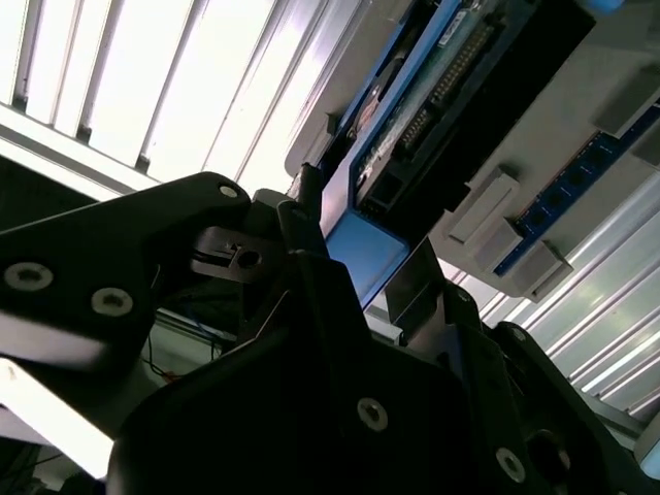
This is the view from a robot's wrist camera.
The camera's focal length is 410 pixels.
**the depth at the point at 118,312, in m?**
Maybe 0.064 m.

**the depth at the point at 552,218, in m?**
Maybe 0.248 m.

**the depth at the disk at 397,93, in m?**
Maybe 0.131 m.

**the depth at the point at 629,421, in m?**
Maybe 0.391 m.

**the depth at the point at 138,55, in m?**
Maybe 0.236 m.

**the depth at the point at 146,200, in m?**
Maybe 0.090 m.

